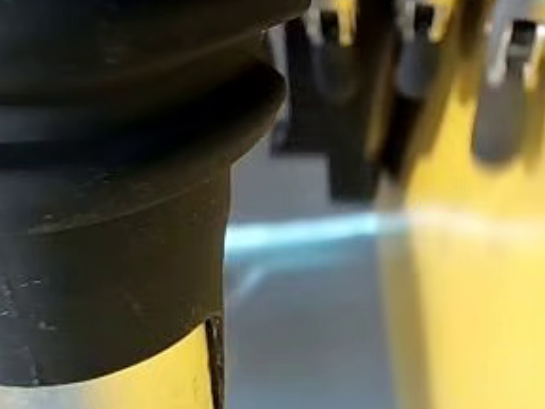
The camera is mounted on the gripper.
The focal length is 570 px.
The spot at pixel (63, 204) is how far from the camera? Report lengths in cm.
It's 6.5 cm away.
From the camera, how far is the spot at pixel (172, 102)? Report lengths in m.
The spot at pixel (172, 102) sits about 0.069 m away.
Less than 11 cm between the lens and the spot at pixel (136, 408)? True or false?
true
